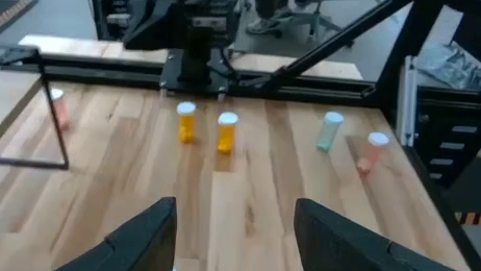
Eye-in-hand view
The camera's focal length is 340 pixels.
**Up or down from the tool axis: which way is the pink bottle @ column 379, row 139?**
Down.

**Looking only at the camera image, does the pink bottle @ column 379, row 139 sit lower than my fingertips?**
No.

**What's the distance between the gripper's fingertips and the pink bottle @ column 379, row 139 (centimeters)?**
~44.5 centimetres.

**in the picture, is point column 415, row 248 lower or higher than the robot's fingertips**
Lower.

